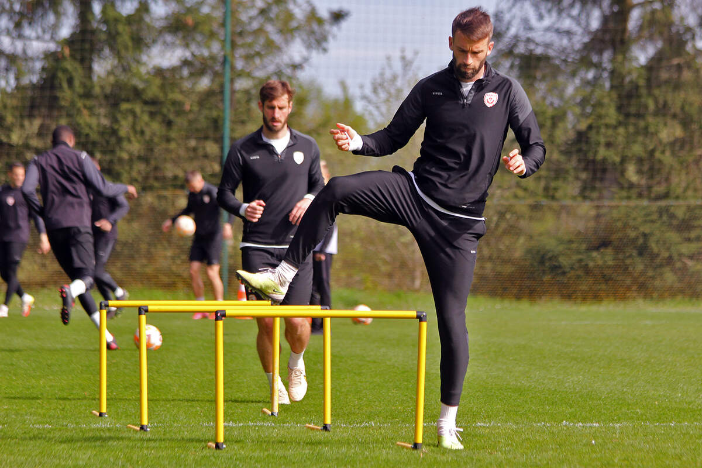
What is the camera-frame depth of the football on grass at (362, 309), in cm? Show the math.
Edges: (362, 304), (362, 325)
Real size parallel to the image plane: about 29.2 cm
Size in pixels = 325 - 304 = 21 px
Focal length: about 1590 px
Depth = focal length * real size / size in pixels = 1590 * 29.2 / 21 = 2210.9 cm
